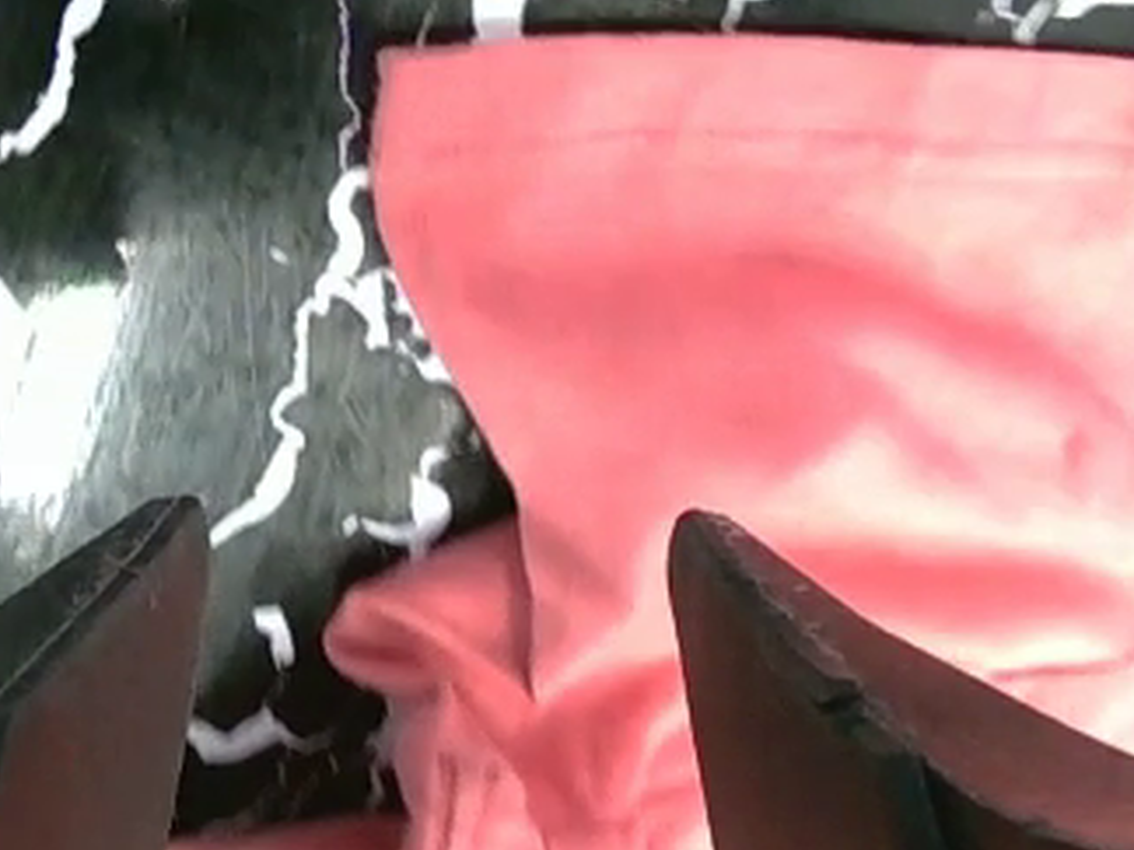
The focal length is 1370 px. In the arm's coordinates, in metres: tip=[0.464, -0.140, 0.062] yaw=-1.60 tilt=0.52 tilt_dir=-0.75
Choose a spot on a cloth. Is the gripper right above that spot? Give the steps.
Cloth: at (985, 327)
Spot straight below the gripper: (320, 353)
Offset right in the picture ≈ 0.107 m
Offset up in the picture ≈ -0.009 m
Picture right, in the arm's axes = (cos(yaw), sin(yaw)) = (cos(-1.60), sin(-1.60)) = (-0.029, -1.000)
Picture up, in the arm's axes = (-sin(yaw), cos(yaw)) = (1.000, -0.029)
Move = offset right × picture right + offset up × picture up = 0.107 × (-0.029, -1.000) + (-0.009) × (1.000, -0.029) = (-0.012, -0.107) m
Goal = tip + move = (0.464, -0.140) + (-0.012, -0.107) = (0.452, -0.247) m
Length of the move = √((-0.012)² + (-0.107)²) = 0.108 m
Lined up (within 0.02 m)? 0.108 ≥ 0.02, so no
